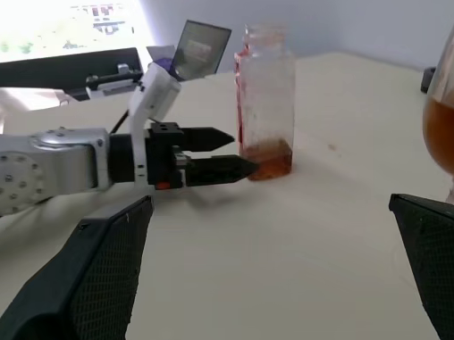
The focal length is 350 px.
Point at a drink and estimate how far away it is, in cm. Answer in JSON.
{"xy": [273, 155], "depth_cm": 39.0}
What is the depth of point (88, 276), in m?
0.06
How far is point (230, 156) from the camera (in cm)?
35.8
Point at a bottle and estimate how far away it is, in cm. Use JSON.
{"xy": [265, 63], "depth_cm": 33.9}
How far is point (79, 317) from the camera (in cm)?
6.1
